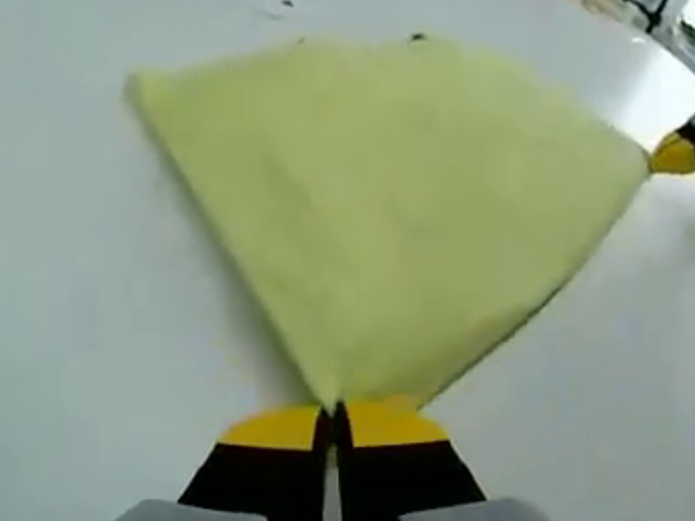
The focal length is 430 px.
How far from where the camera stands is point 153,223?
0.157 m

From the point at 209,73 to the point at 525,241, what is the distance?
196mm

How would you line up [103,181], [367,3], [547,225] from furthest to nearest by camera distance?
[367,3]
[547,225]
[103,181]

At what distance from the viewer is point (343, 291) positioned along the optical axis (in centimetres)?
15.6

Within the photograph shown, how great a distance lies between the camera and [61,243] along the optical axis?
0.137 m

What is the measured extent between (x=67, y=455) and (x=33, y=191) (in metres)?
0.112

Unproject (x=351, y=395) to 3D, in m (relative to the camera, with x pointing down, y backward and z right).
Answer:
(0.043, -0.131, 0.002)

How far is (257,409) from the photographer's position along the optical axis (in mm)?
130

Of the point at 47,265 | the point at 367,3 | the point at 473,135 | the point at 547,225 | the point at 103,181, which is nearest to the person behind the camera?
the point at 47,265

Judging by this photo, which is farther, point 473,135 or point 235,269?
point 473,135

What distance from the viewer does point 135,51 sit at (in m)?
0.218

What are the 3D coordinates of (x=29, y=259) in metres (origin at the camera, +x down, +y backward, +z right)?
(0.004, -0.129, -0.120)

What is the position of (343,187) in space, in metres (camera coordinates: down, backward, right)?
(-0.032, -0.186, -0.002)

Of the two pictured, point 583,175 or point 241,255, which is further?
point 583,175

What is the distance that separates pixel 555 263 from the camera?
20.3 cm

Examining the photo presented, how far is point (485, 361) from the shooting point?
0.165 meters

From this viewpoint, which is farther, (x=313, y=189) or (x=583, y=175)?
(x=583, y=175)

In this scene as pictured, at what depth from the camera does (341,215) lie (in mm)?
176

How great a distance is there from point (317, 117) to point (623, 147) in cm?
29.5

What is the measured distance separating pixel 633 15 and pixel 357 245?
2.015m

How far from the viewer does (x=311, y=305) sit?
0.494 ft

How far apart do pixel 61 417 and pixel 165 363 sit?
4.1 centimetres

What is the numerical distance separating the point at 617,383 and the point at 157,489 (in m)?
0.204
